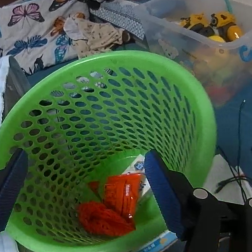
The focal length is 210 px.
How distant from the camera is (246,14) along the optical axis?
545 millimetres

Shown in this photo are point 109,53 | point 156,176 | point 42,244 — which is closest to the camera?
point 156,176

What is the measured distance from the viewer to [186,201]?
0.270ft

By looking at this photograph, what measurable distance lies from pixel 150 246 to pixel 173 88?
303 millimetres

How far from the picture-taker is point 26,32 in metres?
0.972

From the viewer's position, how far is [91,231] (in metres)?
0.311

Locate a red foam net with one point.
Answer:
(104, 217)

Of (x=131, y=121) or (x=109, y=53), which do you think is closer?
(x=109, y=53)

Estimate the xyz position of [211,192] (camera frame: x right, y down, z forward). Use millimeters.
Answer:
(214, 164, 459)

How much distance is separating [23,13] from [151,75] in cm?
105.8

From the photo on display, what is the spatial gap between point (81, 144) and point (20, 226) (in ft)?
0.745

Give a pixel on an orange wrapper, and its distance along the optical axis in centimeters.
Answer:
(123,192), 34.4 centimeters

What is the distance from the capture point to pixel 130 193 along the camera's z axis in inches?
13.36

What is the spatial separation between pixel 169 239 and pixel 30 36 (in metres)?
1.140

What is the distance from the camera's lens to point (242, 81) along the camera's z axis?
0.593 m

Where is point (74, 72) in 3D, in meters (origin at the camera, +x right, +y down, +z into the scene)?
(-0.078, -0.082, 0.300)

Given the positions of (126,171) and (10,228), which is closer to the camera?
(10,228)

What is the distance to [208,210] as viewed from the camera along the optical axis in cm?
7.4

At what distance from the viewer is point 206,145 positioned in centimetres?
16.9
